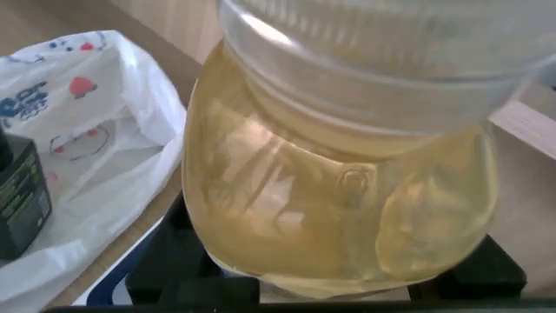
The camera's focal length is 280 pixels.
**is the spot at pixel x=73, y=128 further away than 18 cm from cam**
Yep

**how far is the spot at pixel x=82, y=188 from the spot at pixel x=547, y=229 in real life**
59.3 cm

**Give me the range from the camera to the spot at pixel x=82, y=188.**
33.2 cm

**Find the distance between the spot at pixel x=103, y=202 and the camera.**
30.7 cm

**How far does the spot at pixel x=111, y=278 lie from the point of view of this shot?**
22.8 cm

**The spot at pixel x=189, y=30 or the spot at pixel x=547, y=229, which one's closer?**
The spot at pixel x=547, y=229

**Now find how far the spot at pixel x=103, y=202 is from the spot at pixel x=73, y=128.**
12.2 cm

